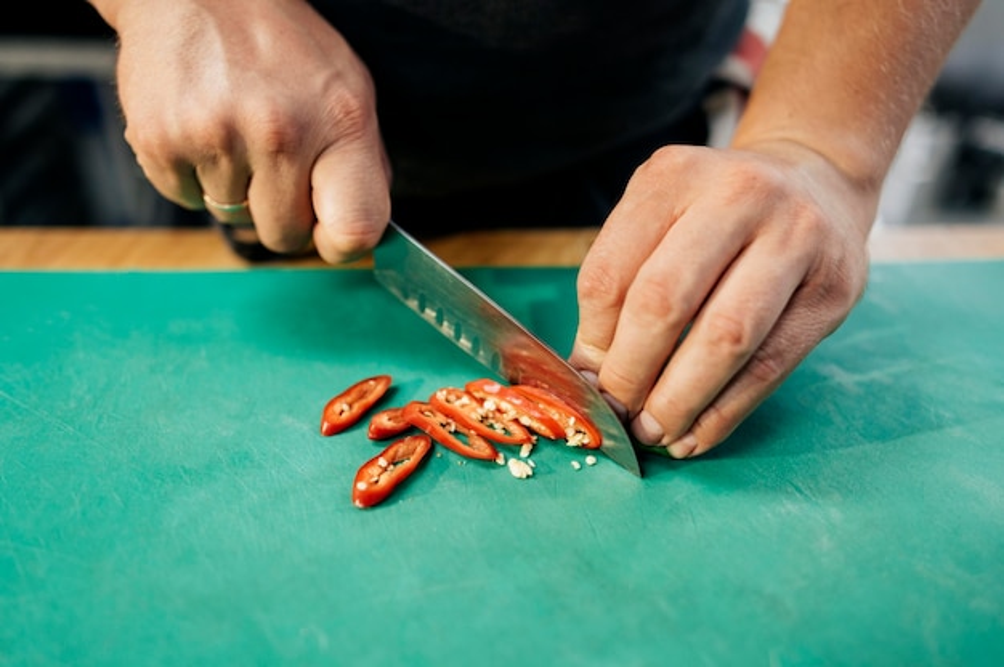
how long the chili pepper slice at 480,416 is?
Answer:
~1.8 in.
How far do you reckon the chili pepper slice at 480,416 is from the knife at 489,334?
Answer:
~1.4 in.
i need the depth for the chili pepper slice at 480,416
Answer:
~18.4 in.
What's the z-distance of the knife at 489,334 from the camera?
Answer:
~18.8 in.
